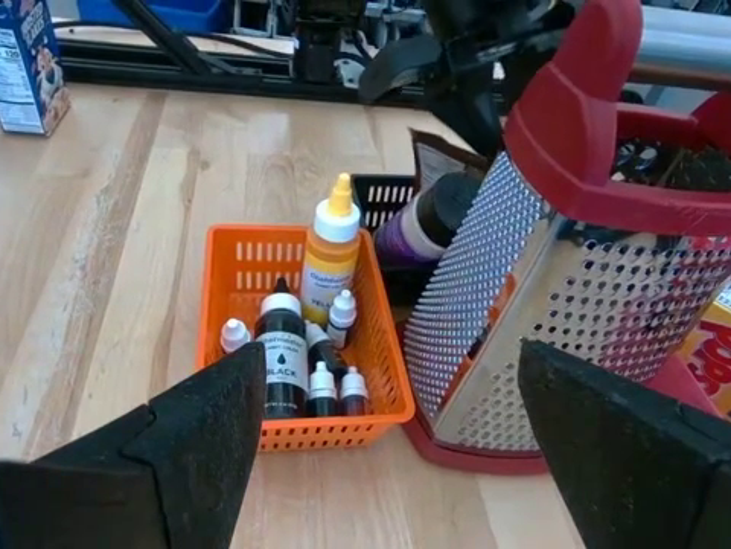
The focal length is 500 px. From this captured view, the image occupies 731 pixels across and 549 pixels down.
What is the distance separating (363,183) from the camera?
0.412m

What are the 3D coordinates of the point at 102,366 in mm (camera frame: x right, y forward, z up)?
(-167, 304, -59)

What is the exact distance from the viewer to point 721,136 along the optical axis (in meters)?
0.236

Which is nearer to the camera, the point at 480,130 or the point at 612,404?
the point at 612,404

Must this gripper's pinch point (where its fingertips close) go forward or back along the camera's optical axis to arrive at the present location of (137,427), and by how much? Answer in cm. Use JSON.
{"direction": "back", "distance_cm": 4.4}

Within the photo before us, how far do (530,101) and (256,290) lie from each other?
23.1 cm

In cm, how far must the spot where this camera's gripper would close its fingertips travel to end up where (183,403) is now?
4.9

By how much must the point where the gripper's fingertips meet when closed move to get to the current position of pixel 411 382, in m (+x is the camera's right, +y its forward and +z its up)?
(0.023, 0.202, -0.048)

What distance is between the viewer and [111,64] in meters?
0.548

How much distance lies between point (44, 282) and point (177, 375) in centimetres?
12.8

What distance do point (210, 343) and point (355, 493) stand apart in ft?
0.388

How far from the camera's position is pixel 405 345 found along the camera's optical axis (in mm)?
327

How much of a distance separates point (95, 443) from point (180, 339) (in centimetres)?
28.4

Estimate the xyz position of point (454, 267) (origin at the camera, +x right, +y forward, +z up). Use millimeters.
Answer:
(48, 272, 4)

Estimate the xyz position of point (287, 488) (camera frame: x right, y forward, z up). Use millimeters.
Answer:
(-44, 273, -120)

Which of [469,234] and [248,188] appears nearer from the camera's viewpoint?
[469,234]

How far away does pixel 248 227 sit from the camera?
33.6 centimetres

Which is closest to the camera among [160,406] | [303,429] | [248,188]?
[160,406]

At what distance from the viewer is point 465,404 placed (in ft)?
0.903

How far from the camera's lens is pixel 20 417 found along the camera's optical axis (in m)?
0.272

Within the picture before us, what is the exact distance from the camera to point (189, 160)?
47.6cm

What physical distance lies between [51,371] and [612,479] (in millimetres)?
322

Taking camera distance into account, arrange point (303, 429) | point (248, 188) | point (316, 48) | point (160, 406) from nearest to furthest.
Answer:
point (160, 406), point (303, 429), point (248, 188), point (316, 48)

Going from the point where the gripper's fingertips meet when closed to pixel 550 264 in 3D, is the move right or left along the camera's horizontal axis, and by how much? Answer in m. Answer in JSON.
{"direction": "right", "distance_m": 0.072}

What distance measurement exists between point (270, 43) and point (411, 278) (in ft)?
1.586

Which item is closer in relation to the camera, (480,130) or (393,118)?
(480,130)

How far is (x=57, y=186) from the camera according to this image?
16.32 inches
